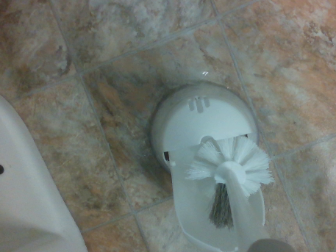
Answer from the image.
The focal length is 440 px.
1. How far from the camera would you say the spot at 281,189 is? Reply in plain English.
Roughly 57.8 cm from the viewpoint.
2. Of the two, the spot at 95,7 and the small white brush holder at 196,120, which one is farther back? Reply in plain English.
The spot at 95,7 is further.
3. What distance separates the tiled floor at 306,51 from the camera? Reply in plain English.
The camera is 56.8 cm from the tiled floor at 306,51.
